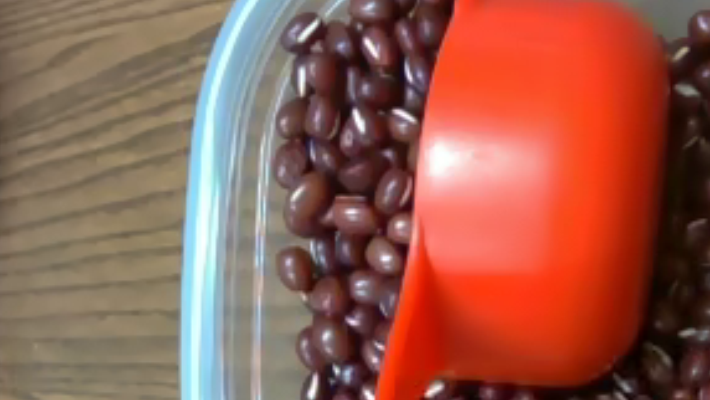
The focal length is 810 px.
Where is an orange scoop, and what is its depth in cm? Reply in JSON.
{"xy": [539, 187], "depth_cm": 10.9}
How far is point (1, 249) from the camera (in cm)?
28.7
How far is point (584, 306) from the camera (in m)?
0.114
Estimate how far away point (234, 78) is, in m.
0.128
